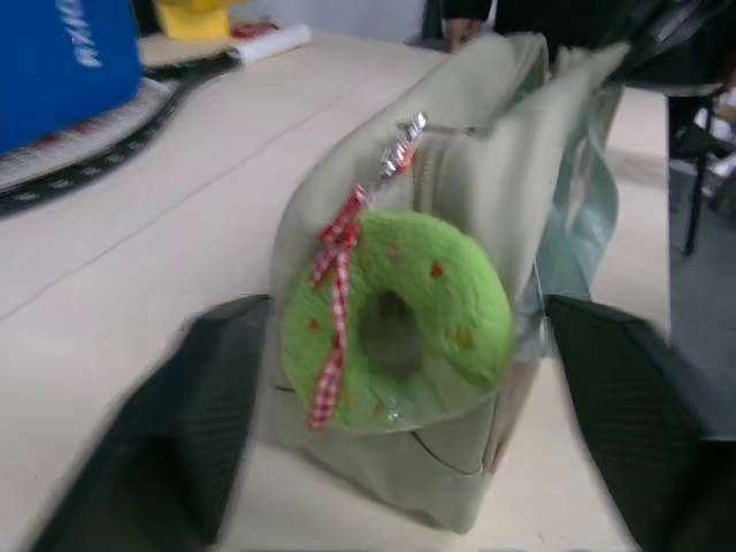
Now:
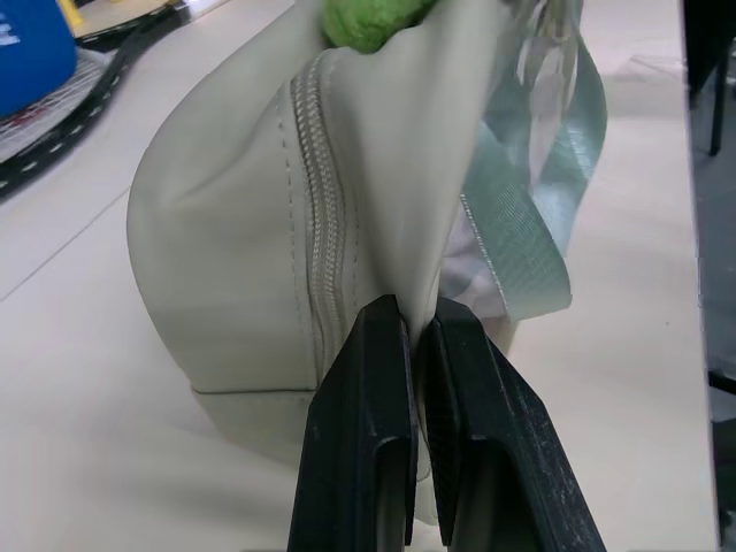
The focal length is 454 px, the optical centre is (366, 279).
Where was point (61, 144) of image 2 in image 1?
[120, 156]
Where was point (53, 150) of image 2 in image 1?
[113, 159]
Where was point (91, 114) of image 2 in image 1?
[146, 133]
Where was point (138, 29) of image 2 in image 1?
[195, 69]
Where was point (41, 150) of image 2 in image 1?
[102, 158]
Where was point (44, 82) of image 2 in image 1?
[110, 100]
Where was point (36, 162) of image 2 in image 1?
[96, 168]
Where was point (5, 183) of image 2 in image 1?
[66, 182]
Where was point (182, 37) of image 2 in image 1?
[232, 80]
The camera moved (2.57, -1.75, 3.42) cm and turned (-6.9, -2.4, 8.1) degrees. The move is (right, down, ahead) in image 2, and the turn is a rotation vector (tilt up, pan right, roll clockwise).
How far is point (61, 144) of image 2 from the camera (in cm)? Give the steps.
Same point in image 1: (120, 156)
Lens distortion: small
Corrected for the turn = (120, 156) rotated by (6.9, 2.4, -8.1) degrees = (117, 135)
Shift in x = 117 - 61 = 56 px
Pixels from centre = 117 - 366 = -249 px
Depth = (focal length * move right - pixels from centre * move ahead) / shift = (454 * 2.57 - (-249) * 3.42) / 56 = (1166.78 - (-851.58)) / 56 = 2018.36 / 56 = 36.0 cm
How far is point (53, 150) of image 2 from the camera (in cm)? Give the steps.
Same point in image 1: (113, 159)
Lens distortion: small
Corrected for the turn = (113, 159) rotated by (6.9, 2.4, -8.1) degrees = (111, 139)
Shift in x = 111 - 53 = 58 px
Pixels from centre = 111 - 366 = -255 px
Depth = (focal length * move right - pixels from centre * move ahead) / shift = (454 * 2.57 - (-255) * 3.42) / 58 = (1166.78 - (-872.1)) / 58 = 2038.88 / 58 = 35.2 cm
